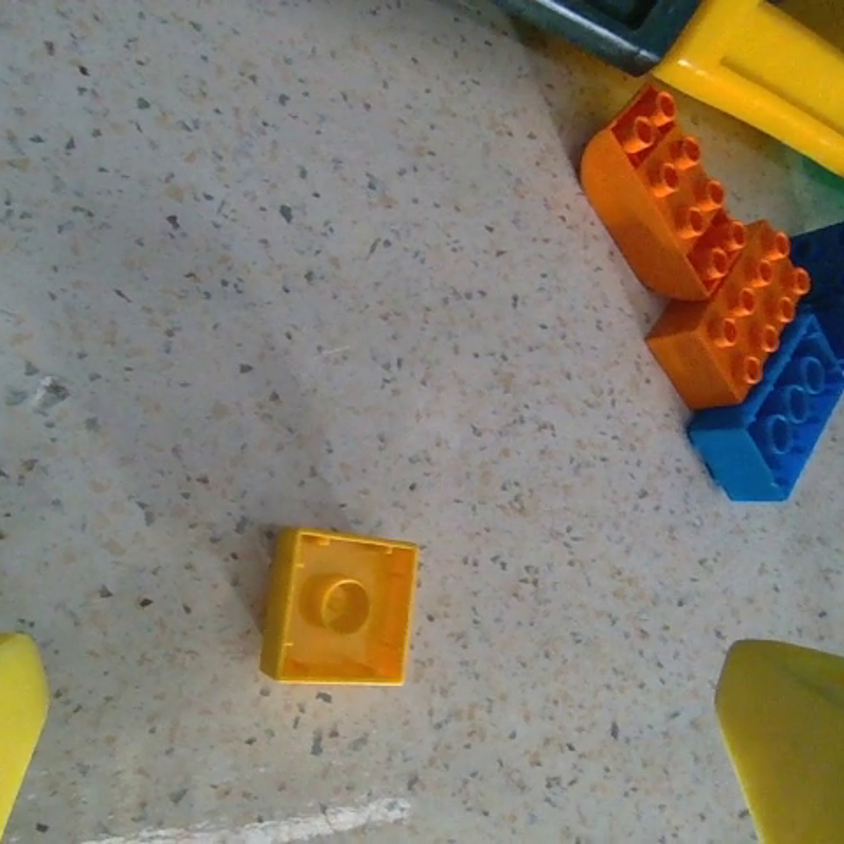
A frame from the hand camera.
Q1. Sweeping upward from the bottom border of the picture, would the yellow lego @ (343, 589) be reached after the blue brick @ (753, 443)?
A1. No.

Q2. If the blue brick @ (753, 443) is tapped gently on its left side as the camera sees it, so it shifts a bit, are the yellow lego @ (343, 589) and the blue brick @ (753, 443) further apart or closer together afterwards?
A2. Further apart.

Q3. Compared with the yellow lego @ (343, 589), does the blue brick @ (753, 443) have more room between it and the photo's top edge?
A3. No.

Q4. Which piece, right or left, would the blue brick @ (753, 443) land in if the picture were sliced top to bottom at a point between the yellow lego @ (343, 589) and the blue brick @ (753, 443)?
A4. Right.

